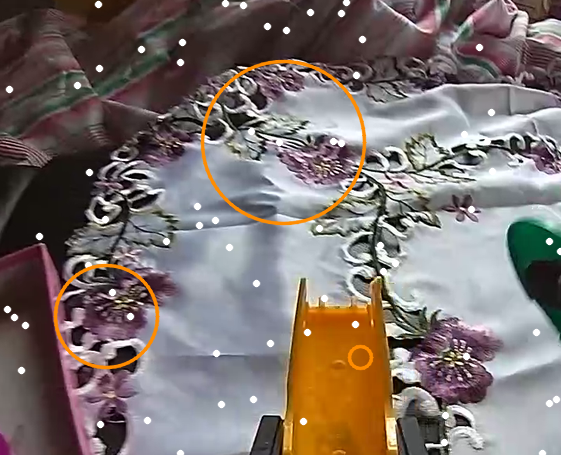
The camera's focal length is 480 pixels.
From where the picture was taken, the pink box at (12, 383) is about two hundred fourteen millimetres away.
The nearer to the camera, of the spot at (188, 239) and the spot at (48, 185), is the spot at (188, 239).
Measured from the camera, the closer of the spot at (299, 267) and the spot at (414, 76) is the spot at (299, 267).
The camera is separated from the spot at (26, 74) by five hundred seventy millimetres.
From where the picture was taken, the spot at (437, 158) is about three hundred ninety-seven millimetres away.
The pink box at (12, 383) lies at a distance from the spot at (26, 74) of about five hundred five millimetres.
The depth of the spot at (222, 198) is three hundred forty-eight millimetres.
